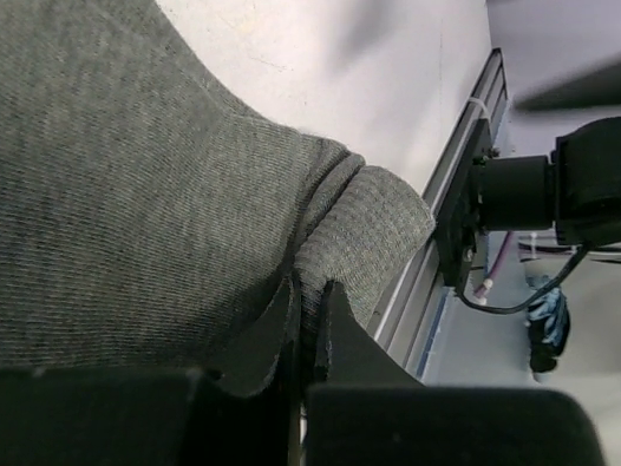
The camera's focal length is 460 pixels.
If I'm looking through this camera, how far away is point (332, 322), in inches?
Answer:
4.1 inches.
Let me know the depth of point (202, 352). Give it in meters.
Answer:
0.128 meters.
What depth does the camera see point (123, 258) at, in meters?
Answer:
0.107 meters.
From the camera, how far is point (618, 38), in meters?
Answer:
0.520 meters.
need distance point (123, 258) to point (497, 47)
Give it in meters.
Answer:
0.612 meters.
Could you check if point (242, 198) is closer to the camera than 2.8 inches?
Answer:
No.
